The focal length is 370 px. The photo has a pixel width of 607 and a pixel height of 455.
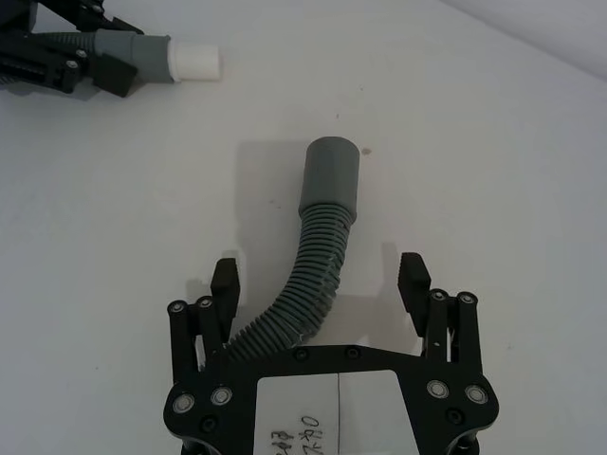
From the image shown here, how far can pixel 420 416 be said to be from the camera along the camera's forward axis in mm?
101

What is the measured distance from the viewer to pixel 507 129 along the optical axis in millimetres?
284

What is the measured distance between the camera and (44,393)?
16.5 cm

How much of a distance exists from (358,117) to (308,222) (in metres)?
0.124

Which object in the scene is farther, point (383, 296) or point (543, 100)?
point (543, 100)

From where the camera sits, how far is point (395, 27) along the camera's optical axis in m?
0.344

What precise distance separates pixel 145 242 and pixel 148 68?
132 mm

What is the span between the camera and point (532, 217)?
0.240m

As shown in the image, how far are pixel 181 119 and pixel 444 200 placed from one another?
0.609 ft

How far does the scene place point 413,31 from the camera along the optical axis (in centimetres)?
34.4

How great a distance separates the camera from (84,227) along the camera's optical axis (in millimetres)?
207

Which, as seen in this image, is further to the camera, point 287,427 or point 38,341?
point 38,341

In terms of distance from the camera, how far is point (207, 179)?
23.3cm

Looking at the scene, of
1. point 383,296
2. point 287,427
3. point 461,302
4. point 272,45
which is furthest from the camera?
point 272,45

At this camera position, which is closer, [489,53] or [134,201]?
[134,201]

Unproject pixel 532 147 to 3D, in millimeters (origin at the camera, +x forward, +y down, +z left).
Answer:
(277, -60, -170)

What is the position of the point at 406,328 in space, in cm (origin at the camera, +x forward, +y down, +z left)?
(19.6, 5.3, -5.3)

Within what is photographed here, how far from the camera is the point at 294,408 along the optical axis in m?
0.103

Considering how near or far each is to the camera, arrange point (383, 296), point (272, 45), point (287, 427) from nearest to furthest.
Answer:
point (287, 427), point (383, 296), point (272, 45)

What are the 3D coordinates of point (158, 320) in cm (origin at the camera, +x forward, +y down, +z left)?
(18.2, 4.6, 7.2)

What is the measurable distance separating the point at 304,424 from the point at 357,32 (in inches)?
13.00

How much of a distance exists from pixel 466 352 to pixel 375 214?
11.0cm

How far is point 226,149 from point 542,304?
21.5cm
